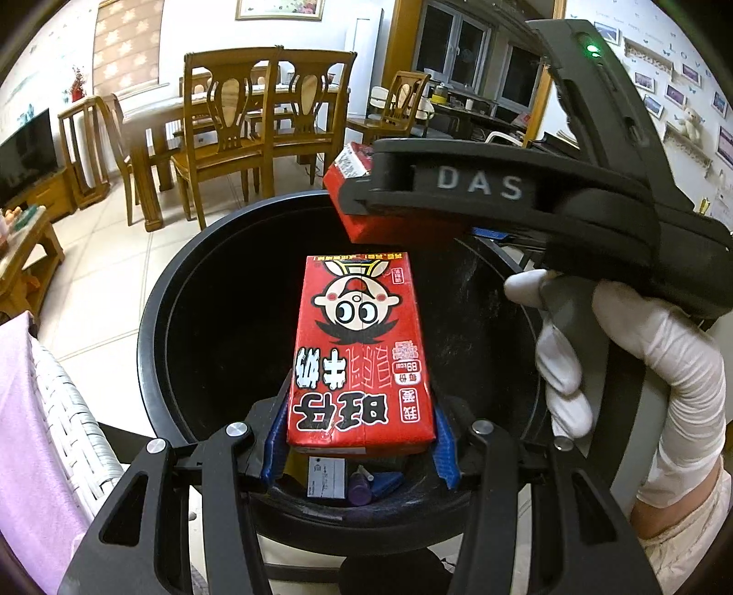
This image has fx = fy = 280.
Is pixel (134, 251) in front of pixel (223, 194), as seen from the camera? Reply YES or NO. YES
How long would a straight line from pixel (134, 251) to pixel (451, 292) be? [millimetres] roughly 1765 mm
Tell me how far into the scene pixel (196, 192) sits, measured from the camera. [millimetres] roughly 1085 mm
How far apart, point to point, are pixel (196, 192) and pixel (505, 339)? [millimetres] roughly 1363 mm
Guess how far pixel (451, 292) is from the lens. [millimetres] roughly 269 mm
